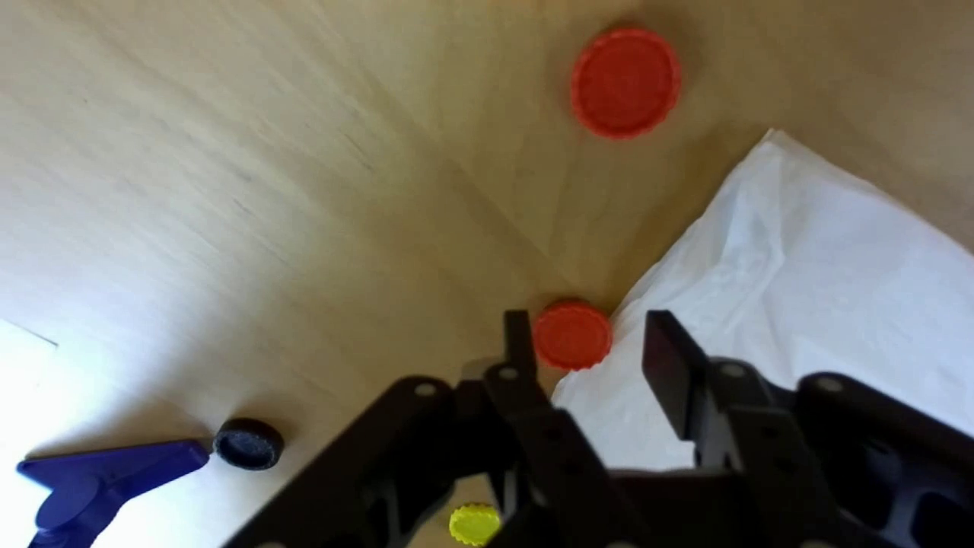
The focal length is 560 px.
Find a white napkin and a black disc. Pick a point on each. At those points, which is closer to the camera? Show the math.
White napkin: pixel (829, 282), depth ≈ 20.9 cm
Black disc: pixel (249, 444), depth ≈ 26.9 cm
Compare the depths: 20.9 < 26.9
Closer to the camera: white napkin
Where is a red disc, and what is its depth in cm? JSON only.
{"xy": [573, 336], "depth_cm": 22.4}
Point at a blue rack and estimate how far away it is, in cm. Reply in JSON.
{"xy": [115, 468], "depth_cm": 26.5}
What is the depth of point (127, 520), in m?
0.32
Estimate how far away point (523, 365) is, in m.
0.13
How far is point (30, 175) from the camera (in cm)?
19.4
